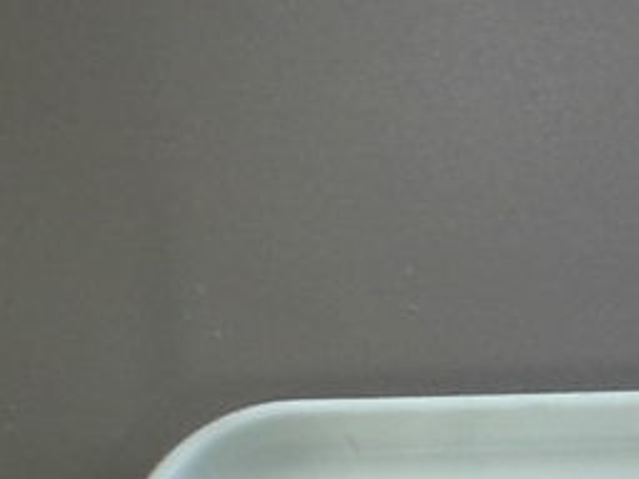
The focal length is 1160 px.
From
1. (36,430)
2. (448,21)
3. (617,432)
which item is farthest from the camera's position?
(448,21)

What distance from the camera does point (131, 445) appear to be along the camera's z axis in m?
0.219

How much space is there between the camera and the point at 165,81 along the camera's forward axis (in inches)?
9.54

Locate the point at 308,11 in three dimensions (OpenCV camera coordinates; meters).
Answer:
(-0.003, -0.048, 0.253)

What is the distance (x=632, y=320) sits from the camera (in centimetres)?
24.7

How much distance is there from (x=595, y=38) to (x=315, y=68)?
0.206 ft

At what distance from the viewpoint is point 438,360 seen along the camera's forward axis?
0.236 metres

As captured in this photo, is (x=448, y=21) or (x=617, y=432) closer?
(x=617, y=432)

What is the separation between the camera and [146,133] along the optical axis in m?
0.238

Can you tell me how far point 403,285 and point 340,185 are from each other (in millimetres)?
24

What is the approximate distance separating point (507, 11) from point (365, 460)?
104mm

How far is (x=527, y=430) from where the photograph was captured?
0.233 m

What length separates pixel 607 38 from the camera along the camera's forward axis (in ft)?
0.872

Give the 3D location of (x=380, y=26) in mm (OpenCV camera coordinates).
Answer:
(13, -45, 256)

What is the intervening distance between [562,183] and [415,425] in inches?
2.50

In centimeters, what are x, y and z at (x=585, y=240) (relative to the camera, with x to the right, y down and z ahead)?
(5.5, 0.1, 25.1)

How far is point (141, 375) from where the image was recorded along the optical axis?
223 millimetres

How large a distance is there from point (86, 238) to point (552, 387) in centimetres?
9.9

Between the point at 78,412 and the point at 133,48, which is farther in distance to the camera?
the point at 133,48

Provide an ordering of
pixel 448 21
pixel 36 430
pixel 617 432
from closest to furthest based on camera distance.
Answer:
pixel 36 430, pixel 617 432, pixel 448 21

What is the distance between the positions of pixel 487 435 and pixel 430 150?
2.40 inches

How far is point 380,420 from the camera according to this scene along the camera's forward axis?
0.222 metres

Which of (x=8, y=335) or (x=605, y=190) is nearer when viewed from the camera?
(x=8, y=335)
